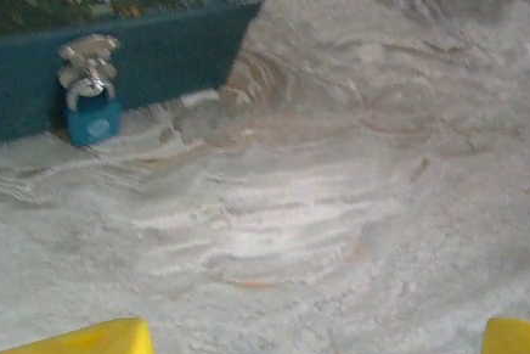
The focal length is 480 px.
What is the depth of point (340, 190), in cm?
28.1
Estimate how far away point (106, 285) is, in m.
0.213
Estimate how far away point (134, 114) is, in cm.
25.2
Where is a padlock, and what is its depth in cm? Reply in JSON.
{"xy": [94, 110], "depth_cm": 21.8}
